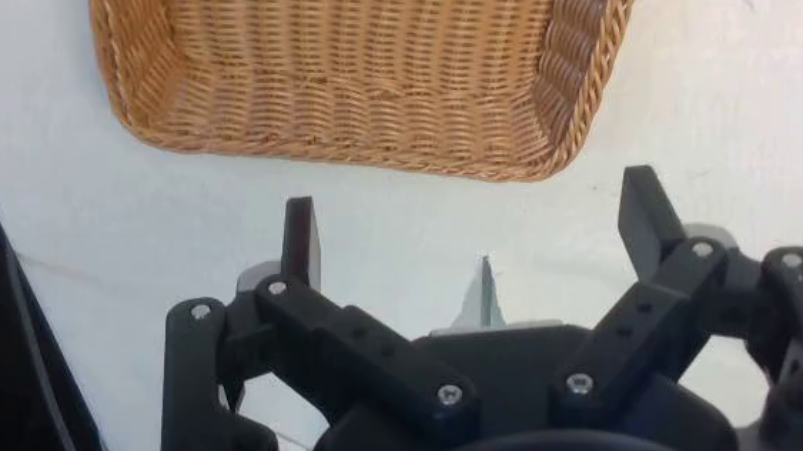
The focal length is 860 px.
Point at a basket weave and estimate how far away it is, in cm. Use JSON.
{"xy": [465, 70], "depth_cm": 57.0}
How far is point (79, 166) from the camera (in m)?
0.642
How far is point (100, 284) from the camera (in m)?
0.730
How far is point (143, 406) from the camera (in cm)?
84.4
